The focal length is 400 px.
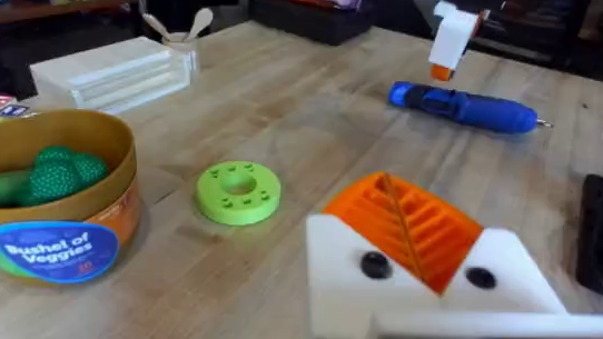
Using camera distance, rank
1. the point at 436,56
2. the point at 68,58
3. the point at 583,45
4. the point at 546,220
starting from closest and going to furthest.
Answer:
1. the point at 546,220
2. the point at 436,56
3. the point at 68,58
4. the point at 583,45

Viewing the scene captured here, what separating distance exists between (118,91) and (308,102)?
27.9 cm

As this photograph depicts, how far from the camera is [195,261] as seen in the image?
361 mm

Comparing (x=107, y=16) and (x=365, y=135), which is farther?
(x=107, y=16)

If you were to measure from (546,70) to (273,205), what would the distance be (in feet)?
2.37

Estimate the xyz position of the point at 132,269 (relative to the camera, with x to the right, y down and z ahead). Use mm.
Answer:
(-147, 88, 348)

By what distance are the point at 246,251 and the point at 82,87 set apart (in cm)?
33.0

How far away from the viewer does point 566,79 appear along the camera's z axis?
0.81 m

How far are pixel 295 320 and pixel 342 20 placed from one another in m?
0.67

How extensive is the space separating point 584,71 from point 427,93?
4.697 feet

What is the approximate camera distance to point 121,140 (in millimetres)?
353

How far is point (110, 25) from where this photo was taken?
2.96 m

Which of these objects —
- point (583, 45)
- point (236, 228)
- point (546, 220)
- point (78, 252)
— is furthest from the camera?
point (583, 45)

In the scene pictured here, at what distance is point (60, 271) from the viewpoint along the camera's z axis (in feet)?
0.99

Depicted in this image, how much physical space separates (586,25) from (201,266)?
199.4 cm

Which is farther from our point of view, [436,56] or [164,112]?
[164,112]

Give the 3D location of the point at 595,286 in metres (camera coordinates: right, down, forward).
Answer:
(0.263, 0.105, 0.374)

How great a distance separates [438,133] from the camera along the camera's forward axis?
23.11 inches

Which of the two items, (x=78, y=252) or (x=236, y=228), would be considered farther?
(x=236, y=228)

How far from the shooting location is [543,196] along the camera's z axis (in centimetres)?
48.9

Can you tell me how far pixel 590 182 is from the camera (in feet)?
1.64

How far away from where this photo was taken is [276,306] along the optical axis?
332mm

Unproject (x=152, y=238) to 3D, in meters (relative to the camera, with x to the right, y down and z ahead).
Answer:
(-0.141, 0.065, 0.379)
